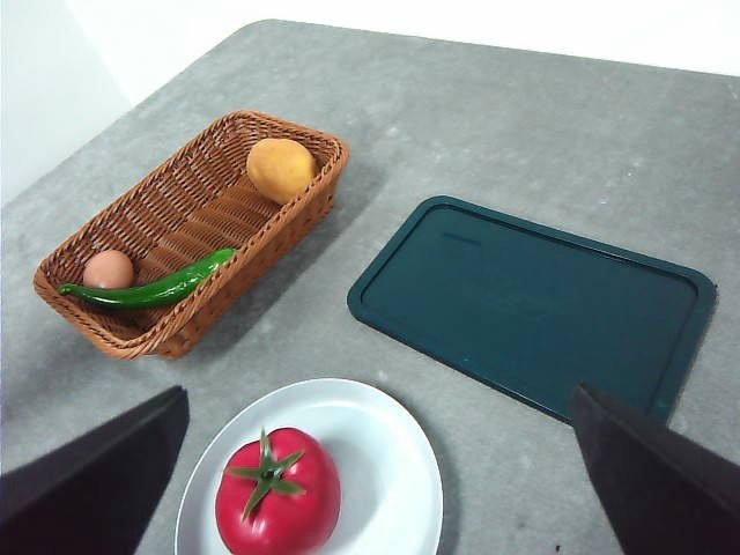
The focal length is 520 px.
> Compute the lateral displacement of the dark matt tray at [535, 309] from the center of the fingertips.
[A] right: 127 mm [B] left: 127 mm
A
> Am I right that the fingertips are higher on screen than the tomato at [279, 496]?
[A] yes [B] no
A
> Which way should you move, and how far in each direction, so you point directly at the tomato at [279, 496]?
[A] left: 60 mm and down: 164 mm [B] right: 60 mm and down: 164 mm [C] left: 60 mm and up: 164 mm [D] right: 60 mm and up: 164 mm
A
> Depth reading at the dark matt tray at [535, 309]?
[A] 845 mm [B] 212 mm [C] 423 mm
C
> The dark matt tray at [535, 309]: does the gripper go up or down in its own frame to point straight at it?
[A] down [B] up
A
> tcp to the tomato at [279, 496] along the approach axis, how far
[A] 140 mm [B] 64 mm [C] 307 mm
A
